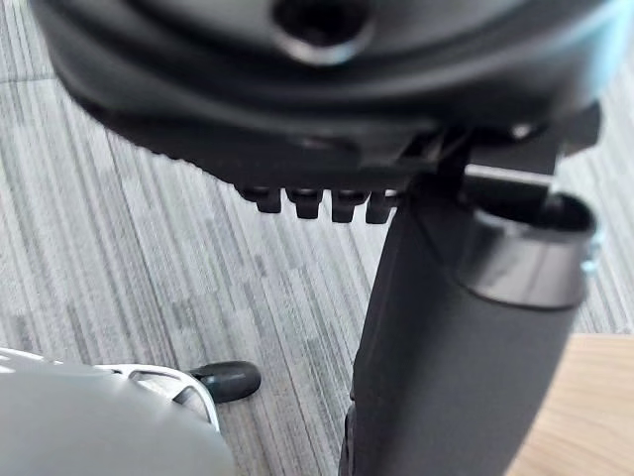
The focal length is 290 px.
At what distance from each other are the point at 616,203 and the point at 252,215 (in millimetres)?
1277

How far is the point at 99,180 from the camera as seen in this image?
1.799ft

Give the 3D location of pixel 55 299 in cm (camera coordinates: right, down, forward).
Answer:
(-46.7, 8.0, 49.9)

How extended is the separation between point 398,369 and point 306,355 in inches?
23.47

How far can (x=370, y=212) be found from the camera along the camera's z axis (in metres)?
0.109

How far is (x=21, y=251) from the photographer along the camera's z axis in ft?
1.621

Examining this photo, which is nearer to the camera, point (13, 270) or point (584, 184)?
point (13, 270)

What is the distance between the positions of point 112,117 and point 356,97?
0.043 metres

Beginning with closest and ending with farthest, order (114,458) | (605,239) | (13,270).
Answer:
1. (114,458)
2. (13,270)
3. (605,239)

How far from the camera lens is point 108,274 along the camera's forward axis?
52.9 cm

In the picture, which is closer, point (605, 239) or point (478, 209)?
point (478, 209)

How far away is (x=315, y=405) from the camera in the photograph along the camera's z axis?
605mm

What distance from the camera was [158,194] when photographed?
576 millimetres

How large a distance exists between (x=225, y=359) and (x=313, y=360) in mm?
176

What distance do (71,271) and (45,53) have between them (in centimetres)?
43.1

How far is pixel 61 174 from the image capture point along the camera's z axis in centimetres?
53.1

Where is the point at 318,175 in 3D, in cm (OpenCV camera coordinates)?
(-0.2, -1.6, 6.0)

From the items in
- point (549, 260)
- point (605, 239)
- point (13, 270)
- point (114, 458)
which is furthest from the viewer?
point (605, 239)

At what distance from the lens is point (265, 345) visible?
0.594 m

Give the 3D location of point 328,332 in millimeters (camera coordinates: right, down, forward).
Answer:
(-3, 172, 638)

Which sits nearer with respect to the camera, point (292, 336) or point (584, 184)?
point (292, 336)

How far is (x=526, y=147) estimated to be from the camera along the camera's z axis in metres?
0.047

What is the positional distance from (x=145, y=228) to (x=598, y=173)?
55.88 inches
